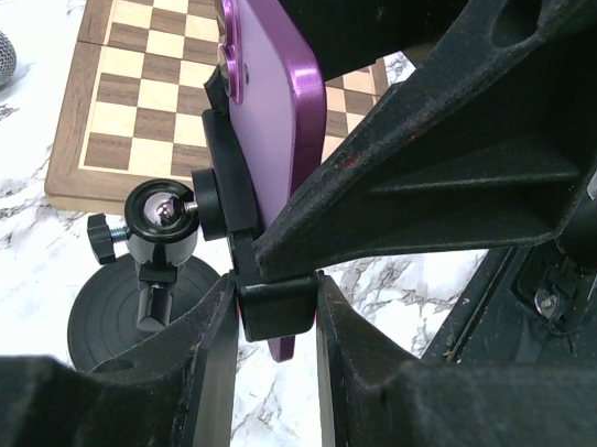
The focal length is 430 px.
The 3D distance between the phone stand seen at (163, 214) and pixel (429, 307) comes to 286 mm.
In terms of distance to the camera, between pixel (429, 307) and the phone stand seen at (163, 214) the larger belongs to pixel (429, 307).
Seen from the camera, the chessboard seen at (151, 83) lies at a depth of 360 mm.
Pixel (26, 130) is at a depth of 338 mm.
